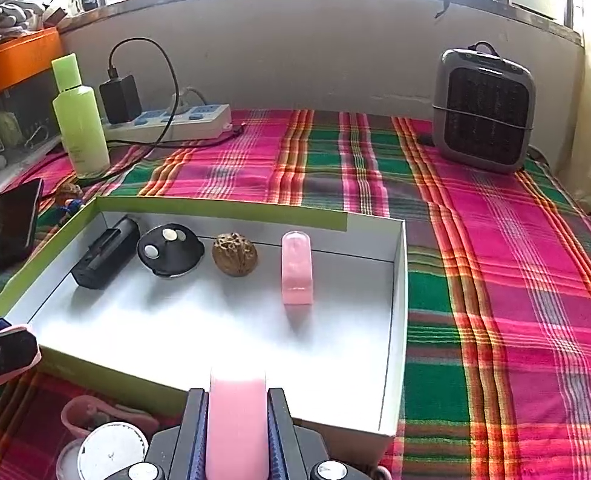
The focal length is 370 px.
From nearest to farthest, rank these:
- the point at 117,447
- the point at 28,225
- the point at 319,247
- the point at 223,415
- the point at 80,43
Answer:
1. the point at 223,415
2. the point at 117,447
3. the point at 319,247
4. the point at 28,225
5. the point at 80,43

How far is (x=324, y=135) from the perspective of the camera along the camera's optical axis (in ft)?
1.501

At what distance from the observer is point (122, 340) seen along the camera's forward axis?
20.0 centimetres

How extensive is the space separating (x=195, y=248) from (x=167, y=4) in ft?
1.705

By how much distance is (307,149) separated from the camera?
0.420 meters

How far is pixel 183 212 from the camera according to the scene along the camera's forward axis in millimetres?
267

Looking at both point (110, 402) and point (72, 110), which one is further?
point (72, 110)

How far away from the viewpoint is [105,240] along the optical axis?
0.243 meters

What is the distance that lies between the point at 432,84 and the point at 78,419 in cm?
64.0

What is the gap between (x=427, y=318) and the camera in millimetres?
216

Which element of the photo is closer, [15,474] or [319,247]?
[15,474]

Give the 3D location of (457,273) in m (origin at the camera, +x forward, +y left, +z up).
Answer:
(0.248, -0.116, -0.019)

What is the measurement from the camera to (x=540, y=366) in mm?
184

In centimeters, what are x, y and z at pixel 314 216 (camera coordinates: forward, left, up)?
(24.7, -1.3, 1.6)

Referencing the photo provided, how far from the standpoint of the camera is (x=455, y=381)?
18.0 cm

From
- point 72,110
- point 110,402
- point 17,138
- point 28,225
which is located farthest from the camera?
point 17,138

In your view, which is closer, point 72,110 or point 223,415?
point 223,415

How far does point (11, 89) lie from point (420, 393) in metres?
0.670

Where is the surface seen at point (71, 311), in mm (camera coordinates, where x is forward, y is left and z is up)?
(218, 153, -45)

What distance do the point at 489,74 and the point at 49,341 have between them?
1.518 ft

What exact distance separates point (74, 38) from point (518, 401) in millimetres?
811

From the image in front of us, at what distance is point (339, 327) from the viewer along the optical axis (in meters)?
0.209

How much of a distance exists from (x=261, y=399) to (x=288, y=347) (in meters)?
0.098
